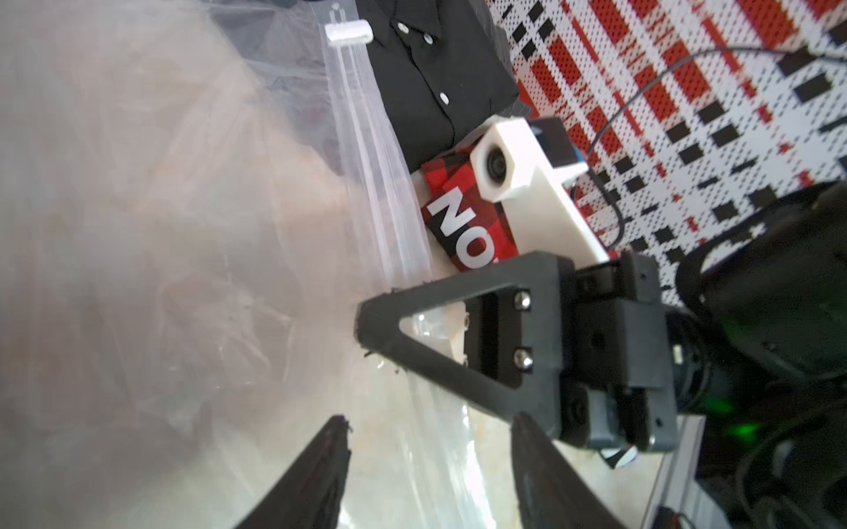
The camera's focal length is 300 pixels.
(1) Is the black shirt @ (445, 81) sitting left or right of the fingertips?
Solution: right
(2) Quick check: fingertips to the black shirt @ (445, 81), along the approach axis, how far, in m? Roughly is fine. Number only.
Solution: 0.29
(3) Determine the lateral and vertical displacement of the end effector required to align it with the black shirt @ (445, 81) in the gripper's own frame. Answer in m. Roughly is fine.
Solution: 0.02 right; 0.10 up
